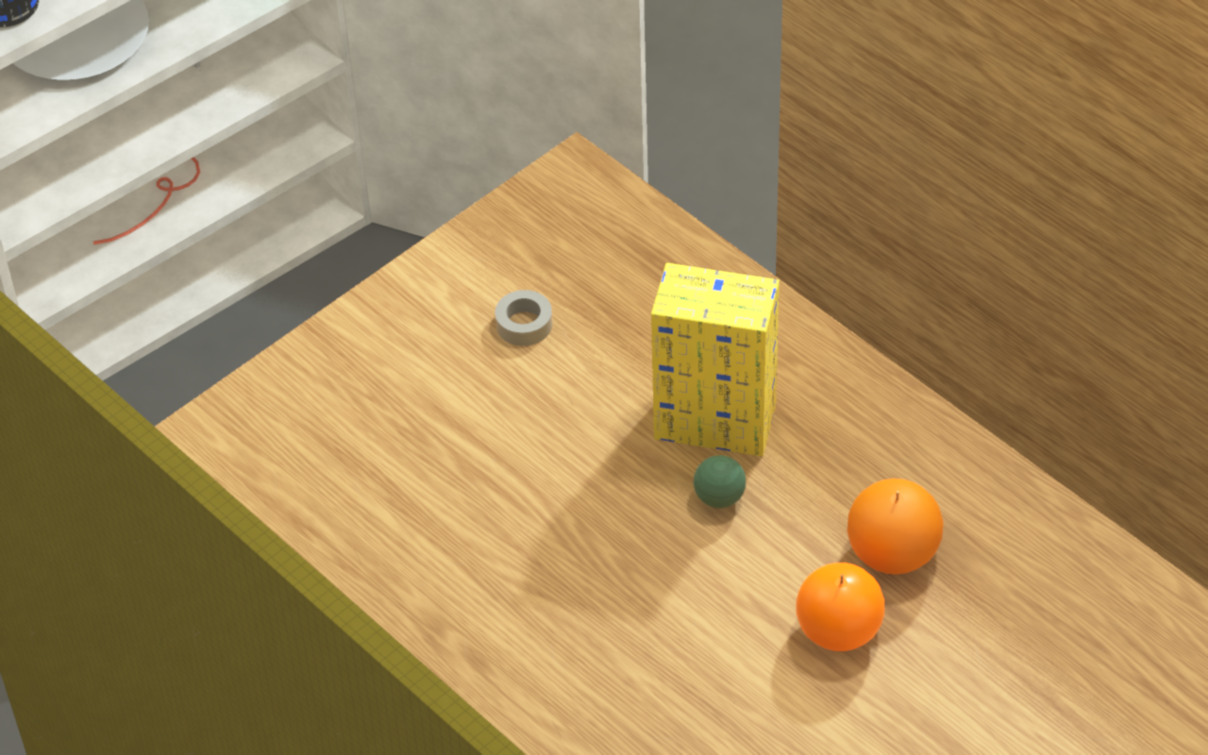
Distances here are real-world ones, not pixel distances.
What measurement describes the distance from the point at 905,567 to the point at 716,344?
0.249 meters

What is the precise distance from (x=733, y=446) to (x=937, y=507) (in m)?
0.209

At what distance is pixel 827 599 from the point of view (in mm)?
2481

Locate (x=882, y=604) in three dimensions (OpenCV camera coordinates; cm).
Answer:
(23.4, 19.0, 250.0)

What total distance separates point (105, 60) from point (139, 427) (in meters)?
1.672

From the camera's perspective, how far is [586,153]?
9.562 ft

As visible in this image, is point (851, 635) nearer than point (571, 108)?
Yes

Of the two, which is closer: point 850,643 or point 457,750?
point 457,750

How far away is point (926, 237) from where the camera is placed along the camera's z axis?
3.144m

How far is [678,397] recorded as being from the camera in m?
2.627

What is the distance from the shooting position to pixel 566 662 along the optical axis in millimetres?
2526

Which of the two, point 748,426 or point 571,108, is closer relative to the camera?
point 748,426

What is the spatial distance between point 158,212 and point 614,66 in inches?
26.25

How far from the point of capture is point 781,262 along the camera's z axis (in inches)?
133.66

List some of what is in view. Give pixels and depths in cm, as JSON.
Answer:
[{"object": "box", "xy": [714, 359], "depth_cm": 257.6}]

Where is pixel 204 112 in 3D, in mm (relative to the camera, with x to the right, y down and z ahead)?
(-517, -343, 3860)

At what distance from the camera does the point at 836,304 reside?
335.6cm

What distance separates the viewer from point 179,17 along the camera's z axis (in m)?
3.759
